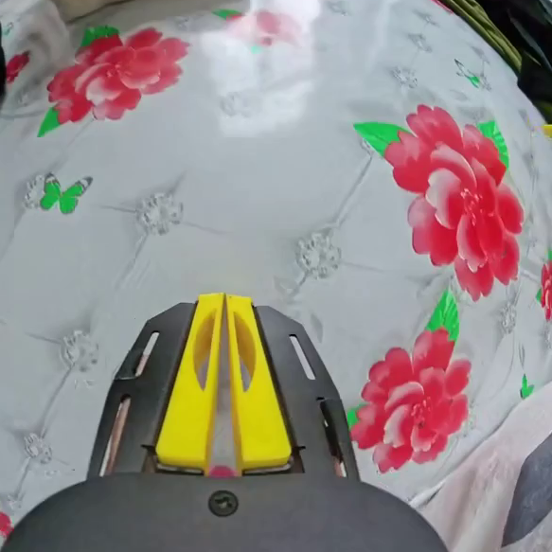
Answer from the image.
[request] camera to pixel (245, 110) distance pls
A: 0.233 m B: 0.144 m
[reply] A
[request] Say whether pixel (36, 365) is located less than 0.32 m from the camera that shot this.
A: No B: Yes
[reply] B
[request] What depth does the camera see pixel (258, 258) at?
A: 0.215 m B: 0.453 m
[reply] A
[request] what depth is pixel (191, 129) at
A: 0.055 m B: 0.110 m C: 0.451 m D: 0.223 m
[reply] D
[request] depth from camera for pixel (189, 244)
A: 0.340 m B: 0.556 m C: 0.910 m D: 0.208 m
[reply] D
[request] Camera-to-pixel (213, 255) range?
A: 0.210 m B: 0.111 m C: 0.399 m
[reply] A
